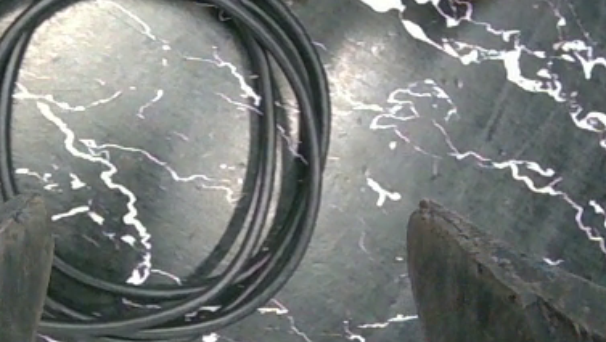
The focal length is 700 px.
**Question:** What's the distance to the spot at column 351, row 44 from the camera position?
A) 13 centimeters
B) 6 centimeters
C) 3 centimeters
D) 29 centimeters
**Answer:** D

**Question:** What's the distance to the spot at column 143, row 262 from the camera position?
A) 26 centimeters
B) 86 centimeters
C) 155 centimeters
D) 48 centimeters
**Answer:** A

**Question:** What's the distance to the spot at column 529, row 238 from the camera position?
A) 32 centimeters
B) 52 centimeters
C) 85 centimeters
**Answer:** A

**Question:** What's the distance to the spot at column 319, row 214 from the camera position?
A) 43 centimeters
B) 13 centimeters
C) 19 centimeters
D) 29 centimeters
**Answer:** D

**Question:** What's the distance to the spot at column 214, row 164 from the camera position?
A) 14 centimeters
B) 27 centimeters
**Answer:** B

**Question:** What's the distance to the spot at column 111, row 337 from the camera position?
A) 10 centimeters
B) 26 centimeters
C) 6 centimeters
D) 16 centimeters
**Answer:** B

